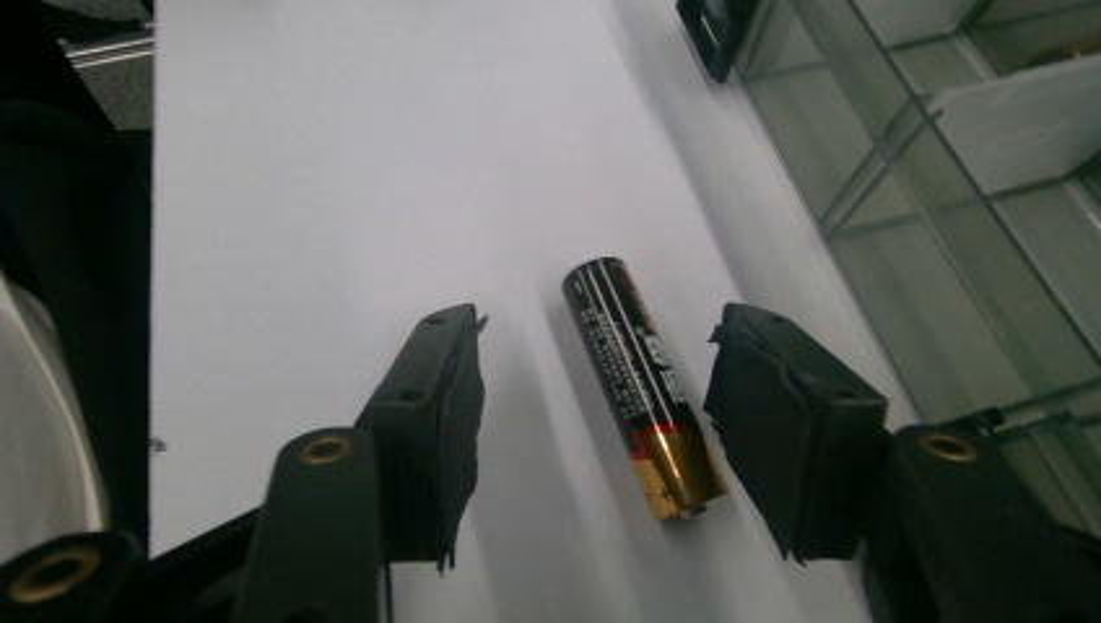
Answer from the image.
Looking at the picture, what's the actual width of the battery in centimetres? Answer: 1.3 cm
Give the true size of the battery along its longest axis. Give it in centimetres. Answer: 5.0 cm
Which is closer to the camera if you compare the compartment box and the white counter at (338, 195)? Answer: the compartment box
